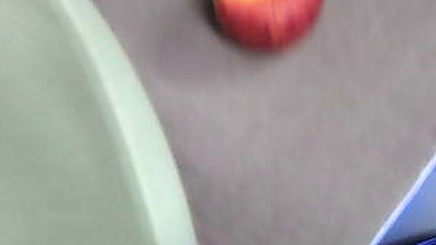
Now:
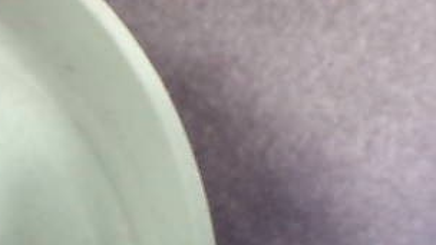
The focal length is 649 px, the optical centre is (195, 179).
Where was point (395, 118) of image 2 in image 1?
[339, 158]
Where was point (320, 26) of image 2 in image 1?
[313, 128]
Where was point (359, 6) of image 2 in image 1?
[326, 122]
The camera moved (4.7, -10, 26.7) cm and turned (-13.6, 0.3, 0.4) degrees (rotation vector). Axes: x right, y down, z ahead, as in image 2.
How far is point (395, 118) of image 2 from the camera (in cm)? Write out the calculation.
Same point in image 1: (339, 158)
Lens distortion: small
Corrected for the turn = (339, 158) rotated by (13.6, -0.3, -0.4) degrees = (340, -1)
Parallax in y = -1 − 118 = -119 px
Pixels from centre = -1 − 179 = -180 px
Depth = (focal length × move down − pixels from centre × move ahead) ÷ parallax = (649 × (-10) − (-180) × 26.7) ÷ (-119) = (-6490 − (-4806)) ÷ (-119) = -1684 ÷ (-119) = 14.2 cm
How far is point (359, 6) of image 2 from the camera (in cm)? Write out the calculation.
Same point in image 1: (326, 122)
Lens distortion: small
Corrected for the turn = (326, 122) rotated by (13.6, -0.3, -0.4) degrees = (328, -40)
Parallax in y = -40 − 6 = -46 px
Pixels from centre = -40 − 179 = -219 px
Depth = (focal length × move down − pixels from centre × move ahead) ÷ parallax = (649 × (-10) − (-219) × 26.7) ÷ (-46) = (-6490 − (-5847.3)) ÷ (-46) = -642.7 ÷ (-46) = 14.0 cm
